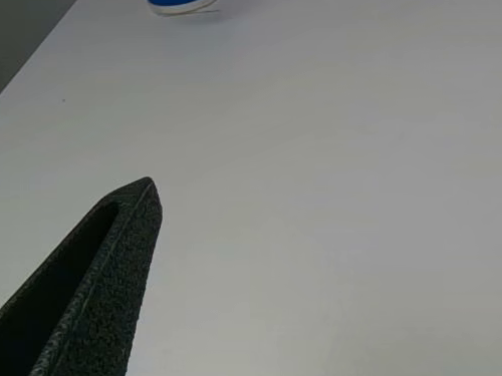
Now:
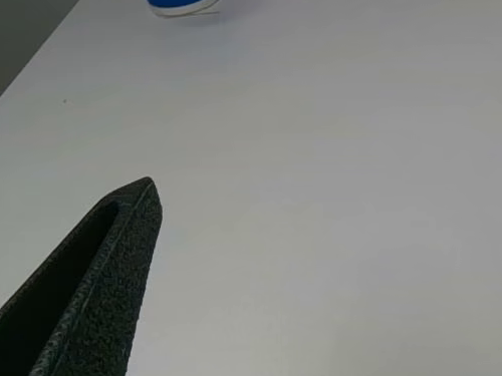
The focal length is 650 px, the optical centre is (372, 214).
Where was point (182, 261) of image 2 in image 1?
[182, 262]
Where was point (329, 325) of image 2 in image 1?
[330, 327]
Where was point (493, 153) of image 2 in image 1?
[494, 154]
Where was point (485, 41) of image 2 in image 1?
[486, 40]
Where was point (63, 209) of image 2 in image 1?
[63, 209]
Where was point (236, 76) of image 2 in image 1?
[236, 75]
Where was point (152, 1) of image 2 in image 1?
out of view
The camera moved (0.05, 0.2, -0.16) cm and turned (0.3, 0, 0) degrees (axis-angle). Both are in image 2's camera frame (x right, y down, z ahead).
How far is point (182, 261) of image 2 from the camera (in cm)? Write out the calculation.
Match in image 1: (182, 262)
Lens distortion: small
Corrected for the turn = (182, 262) rotated by (-0.3, 0, 0) degrees = (182, 265)
Parallax in y = 265 - 261 = 4 px, too small to triangulate
Depth by eye ~ 30.7 cm
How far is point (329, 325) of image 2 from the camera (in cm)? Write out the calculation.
Match in image 1: (330, 327)
Lens distortion: small
Corrected for the turn = (330, 327) rotated by (-0.3, 0, 0) degrees = (330, 331)
Parallax in y = 331 - 325 = 6 px, too small to triangulate
Depth by eye ~ 26.8 cm
